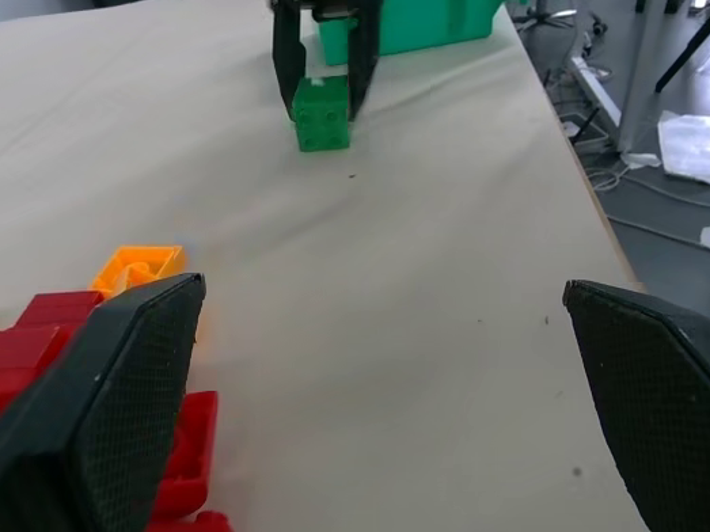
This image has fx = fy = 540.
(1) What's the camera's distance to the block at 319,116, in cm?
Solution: 32.2 centimetres.
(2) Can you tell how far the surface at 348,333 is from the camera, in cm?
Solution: 21.7 centimetres.
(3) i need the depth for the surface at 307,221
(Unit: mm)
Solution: 285 millimetres.
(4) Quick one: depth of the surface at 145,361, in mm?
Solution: 73 millimetres.
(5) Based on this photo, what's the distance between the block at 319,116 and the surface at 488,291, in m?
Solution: 0.159 metres.
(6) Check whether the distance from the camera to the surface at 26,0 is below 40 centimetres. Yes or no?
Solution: No.
